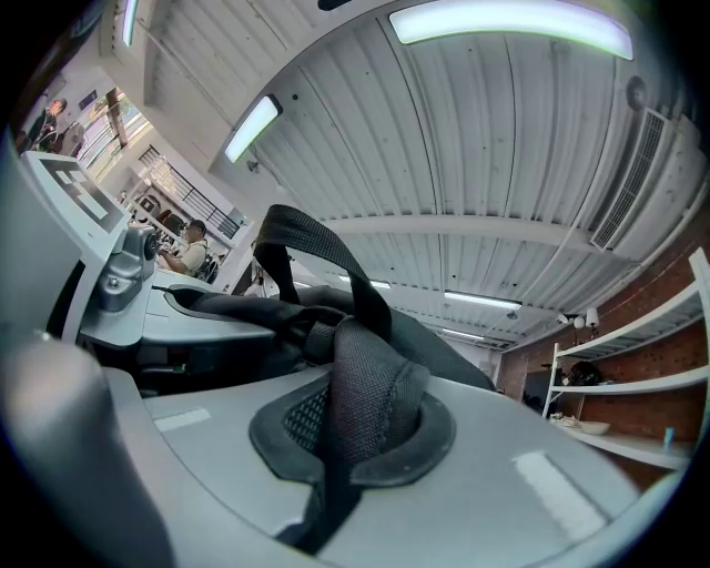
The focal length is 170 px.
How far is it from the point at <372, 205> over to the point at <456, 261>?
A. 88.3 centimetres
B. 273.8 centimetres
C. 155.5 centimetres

C

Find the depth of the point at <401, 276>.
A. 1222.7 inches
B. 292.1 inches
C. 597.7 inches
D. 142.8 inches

D

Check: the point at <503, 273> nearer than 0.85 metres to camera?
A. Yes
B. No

B

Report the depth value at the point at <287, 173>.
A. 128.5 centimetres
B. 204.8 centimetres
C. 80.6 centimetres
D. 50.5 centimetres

B

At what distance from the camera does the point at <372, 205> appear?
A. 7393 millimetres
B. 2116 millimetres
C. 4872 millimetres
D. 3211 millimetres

B

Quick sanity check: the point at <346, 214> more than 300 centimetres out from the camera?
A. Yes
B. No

B

